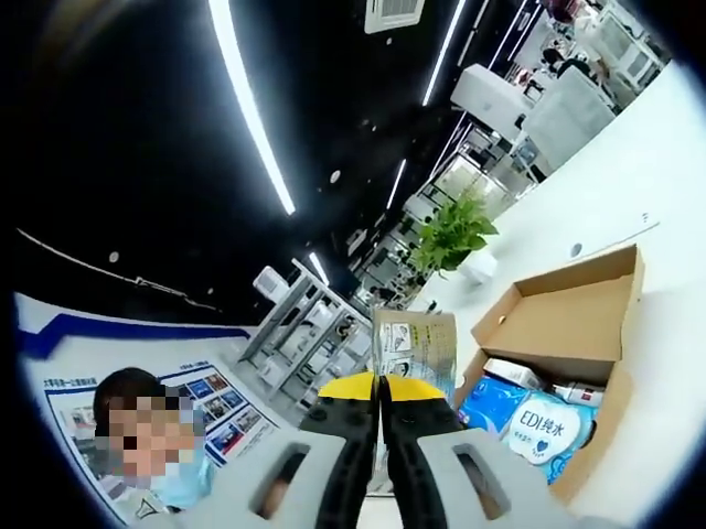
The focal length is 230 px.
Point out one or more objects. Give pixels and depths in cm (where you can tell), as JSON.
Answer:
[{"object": "flat grey-green packet", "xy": [416, 347]}, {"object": "EDI pack", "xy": [546, 424]}, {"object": "potted plant", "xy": [458, 231], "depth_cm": 78.8}, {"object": "box", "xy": [563, 314], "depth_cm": 25.7}]

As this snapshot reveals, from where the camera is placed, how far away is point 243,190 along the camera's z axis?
83.33 inches

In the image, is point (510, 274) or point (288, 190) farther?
point (288, 190)

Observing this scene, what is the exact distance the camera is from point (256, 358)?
2664 millimetres

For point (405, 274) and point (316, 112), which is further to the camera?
point (405, 274)

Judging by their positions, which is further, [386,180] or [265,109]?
[386,180]

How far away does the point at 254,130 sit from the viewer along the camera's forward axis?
142.3cm

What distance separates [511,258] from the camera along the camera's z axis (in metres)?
0.74

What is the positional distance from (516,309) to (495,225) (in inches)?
37.47

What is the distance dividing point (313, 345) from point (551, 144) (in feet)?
8.48

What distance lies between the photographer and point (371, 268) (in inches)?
238.95

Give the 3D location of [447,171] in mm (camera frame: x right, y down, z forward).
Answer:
(1866, -2453, 5270)

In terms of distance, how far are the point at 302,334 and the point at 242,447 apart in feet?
8.95

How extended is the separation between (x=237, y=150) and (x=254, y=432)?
8.331 ft

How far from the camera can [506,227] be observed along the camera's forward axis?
97.8 centimetres

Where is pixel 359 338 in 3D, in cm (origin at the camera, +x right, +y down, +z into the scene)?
(-15.7, 79.2, 253.8)

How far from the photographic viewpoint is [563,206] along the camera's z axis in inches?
21.40

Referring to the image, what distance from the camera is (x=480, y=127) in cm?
449.2
